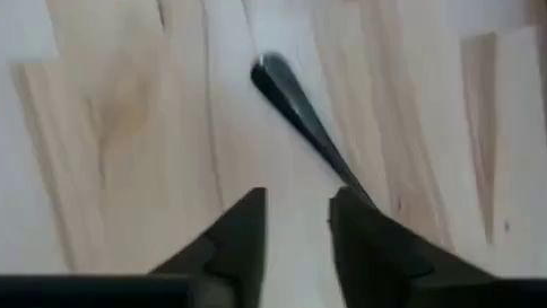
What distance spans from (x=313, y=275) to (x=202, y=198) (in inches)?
2.54

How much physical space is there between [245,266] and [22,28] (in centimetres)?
14.4

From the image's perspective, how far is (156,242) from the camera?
0.163m

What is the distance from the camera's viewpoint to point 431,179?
18.1 centimetres

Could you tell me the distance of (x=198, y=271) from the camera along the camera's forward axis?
0.199ft

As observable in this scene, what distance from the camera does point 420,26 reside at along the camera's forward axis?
172 millimetres

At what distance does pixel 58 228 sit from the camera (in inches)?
6.13

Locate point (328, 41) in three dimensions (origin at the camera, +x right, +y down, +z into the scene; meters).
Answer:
(0.025, -0.051, 0.166)

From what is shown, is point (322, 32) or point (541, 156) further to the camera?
point (541, 156)

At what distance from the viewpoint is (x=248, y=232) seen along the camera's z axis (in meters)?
0.075

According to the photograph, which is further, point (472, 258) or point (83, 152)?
point (472, 258)

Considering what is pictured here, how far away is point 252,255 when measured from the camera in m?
0.074

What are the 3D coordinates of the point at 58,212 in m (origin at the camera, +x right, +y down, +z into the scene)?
(-0.093, 0.025, 0.155)

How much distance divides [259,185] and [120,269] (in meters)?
0.072

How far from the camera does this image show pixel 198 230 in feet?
0.544

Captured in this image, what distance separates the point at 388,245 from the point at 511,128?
0.499 feet

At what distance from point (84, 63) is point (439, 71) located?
0.160m

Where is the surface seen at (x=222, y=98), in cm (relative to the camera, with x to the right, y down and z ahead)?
(-2.3, -2.4, 16.1)

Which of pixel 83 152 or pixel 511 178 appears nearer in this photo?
pixel 83 152

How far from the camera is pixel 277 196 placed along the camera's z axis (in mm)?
170

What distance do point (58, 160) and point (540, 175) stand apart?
23.1 centimetres
